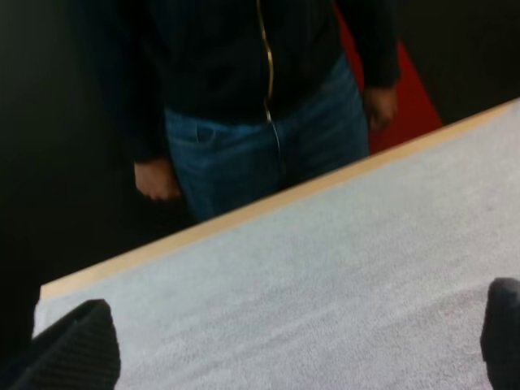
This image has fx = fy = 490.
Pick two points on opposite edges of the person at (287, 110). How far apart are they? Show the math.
Real span ≈ 55.9 cm
Opposite edges: (108, 110), (396, 110)
Span in the image = 396 − 108 = 288 px
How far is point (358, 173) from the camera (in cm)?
83.7
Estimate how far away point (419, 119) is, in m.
1.15
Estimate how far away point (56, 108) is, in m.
1.18
